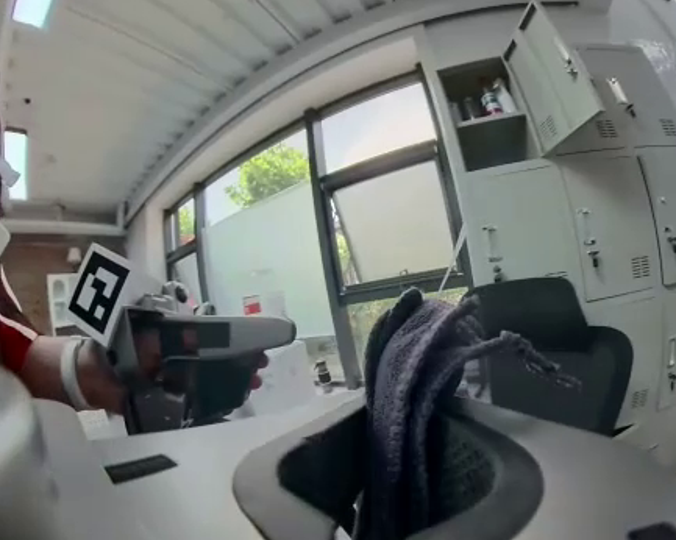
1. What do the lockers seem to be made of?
The lockers seem to be made of painted metal.
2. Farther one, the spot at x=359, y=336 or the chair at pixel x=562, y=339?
It's the spot at x=359, y=336.
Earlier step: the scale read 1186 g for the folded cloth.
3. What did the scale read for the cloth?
The scale read 1186 g.
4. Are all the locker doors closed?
No, one is open.
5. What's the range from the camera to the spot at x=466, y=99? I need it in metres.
That's 0.75 metres.
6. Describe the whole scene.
This is a bright indoor room with large dark-framed windows and light grey lockers along the right side. A dark knitted cloth with a fringe is draped over a chair back in the foreground, near a pale desk. On the left, a person's hand holds a device with a black-and-white square marker attached.
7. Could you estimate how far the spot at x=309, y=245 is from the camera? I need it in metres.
I'd estimate 1.89 metres.
